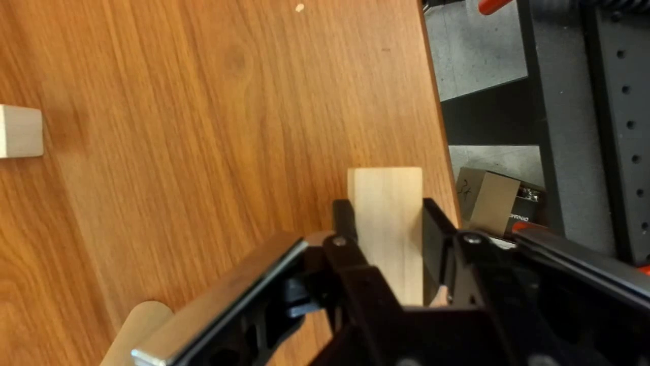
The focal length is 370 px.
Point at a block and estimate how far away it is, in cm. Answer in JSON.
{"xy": [21, 120], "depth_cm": 20.8}
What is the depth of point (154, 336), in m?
0.085
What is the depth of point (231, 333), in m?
0.087
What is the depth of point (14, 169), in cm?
22.8
